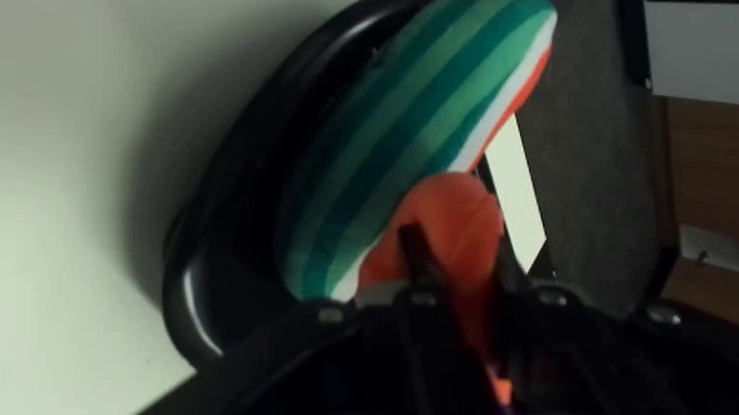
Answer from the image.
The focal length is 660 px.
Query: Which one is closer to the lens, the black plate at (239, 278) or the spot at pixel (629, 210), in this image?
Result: the black plate at (239, 278)
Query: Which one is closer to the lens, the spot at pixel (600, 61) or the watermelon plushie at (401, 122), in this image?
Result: the watermelon plushie at (401, 122)
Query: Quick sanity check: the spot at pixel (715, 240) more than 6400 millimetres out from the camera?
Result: no
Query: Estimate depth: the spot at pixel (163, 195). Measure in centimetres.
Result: around 20.3 centimetres
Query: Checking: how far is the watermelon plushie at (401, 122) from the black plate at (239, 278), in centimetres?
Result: around 7.6 centimetres
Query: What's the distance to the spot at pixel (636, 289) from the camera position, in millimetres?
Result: around 4040 millimetres
